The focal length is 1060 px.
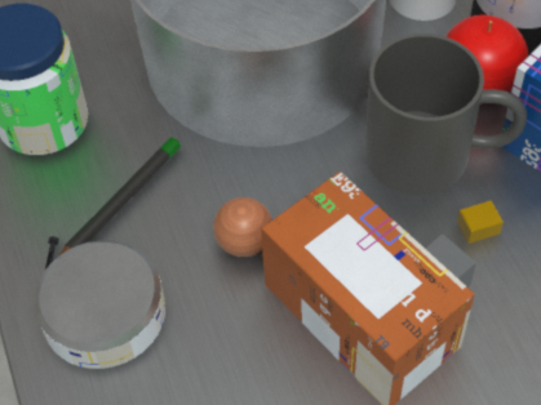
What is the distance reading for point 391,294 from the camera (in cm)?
66.9

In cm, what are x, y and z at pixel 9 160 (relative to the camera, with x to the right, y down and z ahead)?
(-20.1, -3.3, 83.2)

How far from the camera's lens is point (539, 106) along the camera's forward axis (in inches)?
29.92

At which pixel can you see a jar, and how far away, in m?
[29,78], 0.758 m

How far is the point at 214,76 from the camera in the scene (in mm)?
766

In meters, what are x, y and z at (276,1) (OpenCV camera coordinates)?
(0.005, -0.173, 0.913)

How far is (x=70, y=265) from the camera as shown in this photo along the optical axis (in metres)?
0.738

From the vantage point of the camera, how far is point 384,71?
784 mm

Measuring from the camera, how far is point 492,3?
835mm

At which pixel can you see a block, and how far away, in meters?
(479, 222), 0.766 meters

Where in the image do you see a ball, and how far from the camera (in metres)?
[240, 226], 0.745 metres

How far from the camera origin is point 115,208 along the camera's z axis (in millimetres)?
793

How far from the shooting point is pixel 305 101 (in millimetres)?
792

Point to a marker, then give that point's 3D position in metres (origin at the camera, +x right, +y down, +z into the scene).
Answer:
[124,195], at (-0.108, -0.005, 0.798)
